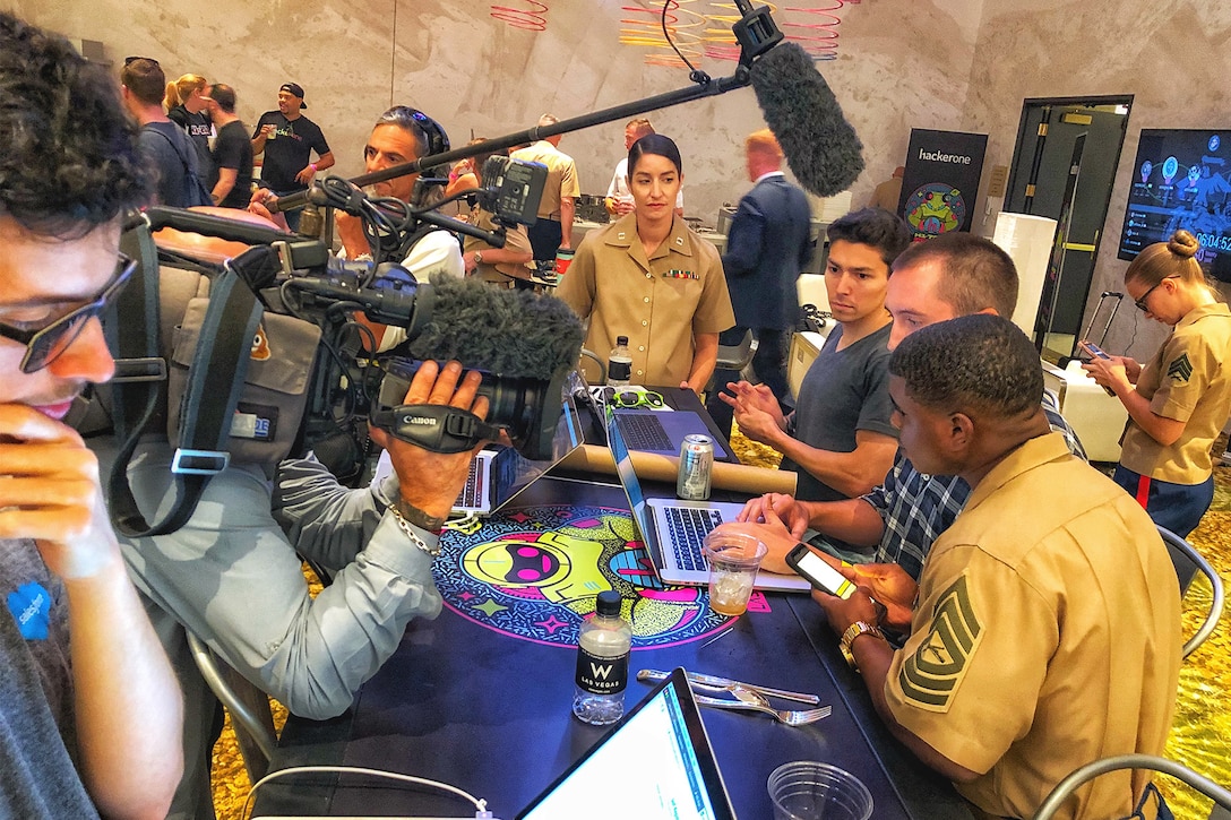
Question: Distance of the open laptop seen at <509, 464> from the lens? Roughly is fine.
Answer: 181 cm

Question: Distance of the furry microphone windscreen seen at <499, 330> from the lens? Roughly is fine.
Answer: 116 cm

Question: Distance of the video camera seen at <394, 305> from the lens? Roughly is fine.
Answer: 113 cm

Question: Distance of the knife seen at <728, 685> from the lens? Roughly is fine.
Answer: 134 cm

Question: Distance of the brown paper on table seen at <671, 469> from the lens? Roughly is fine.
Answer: 198 cm

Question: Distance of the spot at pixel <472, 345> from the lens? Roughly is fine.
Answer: 117 cm

